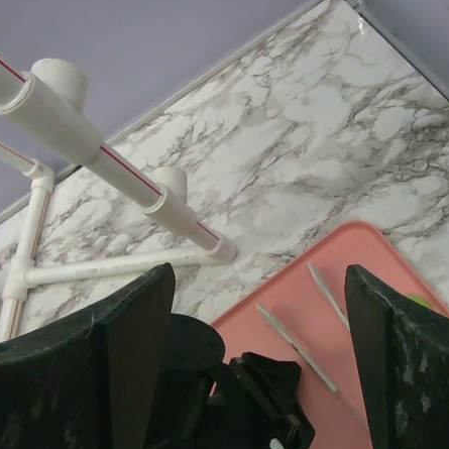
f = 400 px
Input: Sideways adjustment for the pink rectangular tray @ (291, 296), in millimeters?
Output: Right 29 millimeters.
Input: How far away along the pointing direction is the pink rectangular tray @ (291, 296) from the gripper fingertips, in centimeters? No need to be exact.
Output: 16 centimeters.
